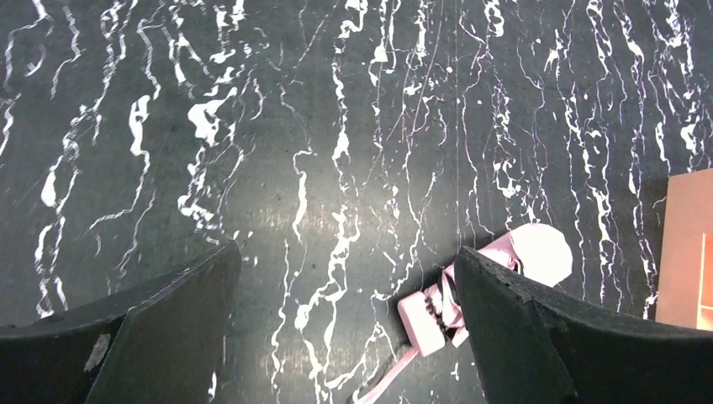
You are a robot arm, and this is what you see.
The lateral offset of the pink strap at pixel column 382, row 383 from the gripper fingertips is 0.03 m right.
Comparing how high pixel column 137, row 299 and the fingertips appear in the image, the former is lower.
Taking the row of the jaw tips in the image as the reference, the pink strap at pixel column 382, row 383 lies below it.
